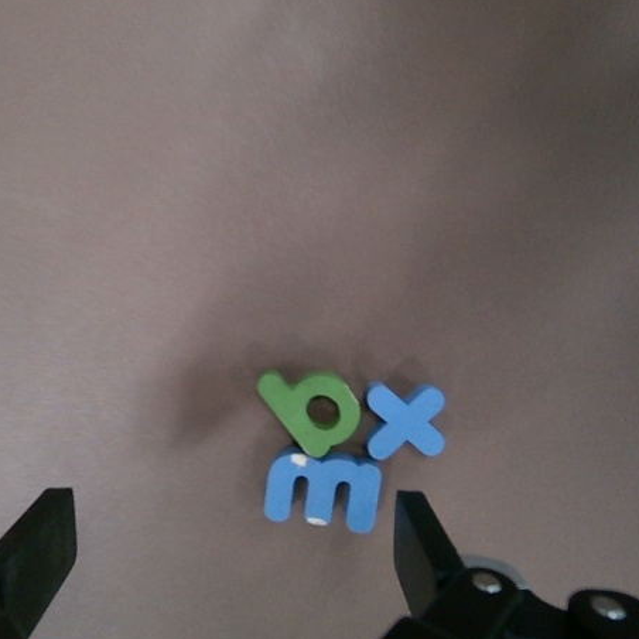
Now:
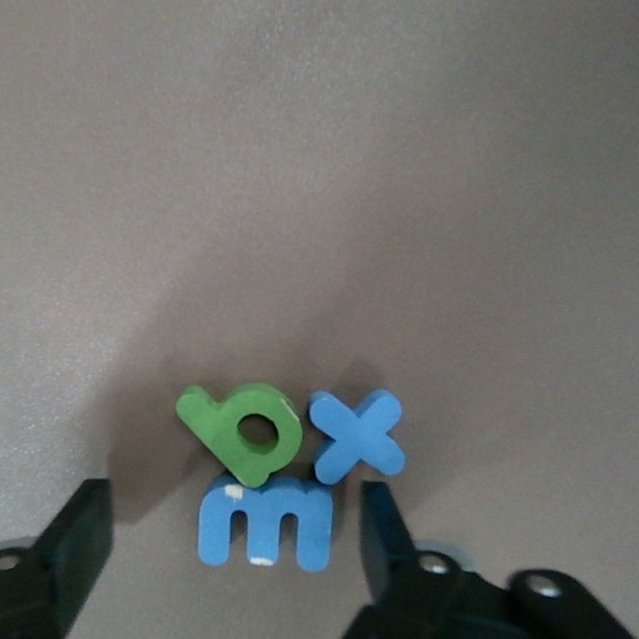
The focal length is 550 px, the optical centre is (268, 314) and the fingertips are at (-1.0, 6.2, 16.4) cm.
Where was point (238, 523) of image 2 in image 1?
[300, 487]
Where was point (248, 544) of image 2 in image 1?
[306, 506]
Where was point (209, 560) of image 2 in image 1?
[273, 517]
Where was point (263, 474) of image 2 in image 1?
[325, 446]
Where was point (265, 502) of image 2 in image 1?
[324, 471]
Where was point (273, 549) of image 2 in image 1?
[328, 511]
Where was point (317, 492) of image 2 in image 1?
[368, 466]
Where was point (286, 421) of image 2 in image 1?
[347, 404]
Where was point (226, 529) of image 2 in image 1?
[290, 491]
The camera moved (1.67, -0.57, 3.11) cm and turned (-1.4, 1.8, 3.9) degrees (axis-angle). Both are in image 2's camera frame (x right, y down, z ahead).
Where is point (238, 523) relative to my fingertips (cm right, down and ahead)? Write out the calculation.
Same point in image 1: (300, 487)
Lens distortion: small
Without the rotation = (300, 487) rotated by (1.4, -1.8, -3.9) degrees = (294, 470)
Disparity in x = 294 - 238 = 56 px
Pixels from centre = 294 - 268 = 26 px
Depth = (focal length * move right - pixels from centre * move ahead) / disparity = (550 * 1.67 - 26 * 3.11) / 56 = (918.5 - 80.86) / 56 = 837.64 / 56 = 15.0 cm
Right of the camera = (x - centre x) * depth / focal length = (238 - 268) * 15.0 / 550 = -0.8 cm
Down from the camera = (y - centre y) * depth / focal length = (523 - 314) * 15.0 / 550 = 5.7 cm
Offset = (right, down, depth) - fingertips = (-0.8, 5.7, 15.0) - (-1.0, 6.2, 16.4) = (0.2, -0.5, -1.4) cm
Would closing now pinch that exact spot? yes
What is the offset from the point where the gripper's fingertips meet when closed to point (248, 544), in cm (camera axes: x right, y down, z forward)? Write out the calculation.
Same point in image 1: (306, 506)
Lens distortion: small
Without the rotation = (306, 506) rotated by (1.4, -1.8, -3.9) degrees = (301, 488)
Disparity in y = 488 - 544 = -56 px
Pixels from centre = 488 - 314 = 174 px
Depth = (focal length * move down - pixels from centre * move ahead) / disparity = (550 * (-0.57) - 174 * 3.11) / (-56) = (-313.5 - 541.14) / (-56) = -854.64 / (-56) = 15.3 cm
Right of the camera = (x - centre x) * depth / focal length = (248 - 268) * 15.3 / 550 = -0.6 cm
Down from the camera = (y - centre y) * depth / focal length = (544 - 314) * 15.3 / 550 = 6.4 cm
Offset = (right, down, depth) - fingertips = (-0.6, 6.4, 15.3) - (-1.0, 6.2, 16.4) = (0.4, 0.2, -1.1) cm
Would closing now pinch that exact spot? yes
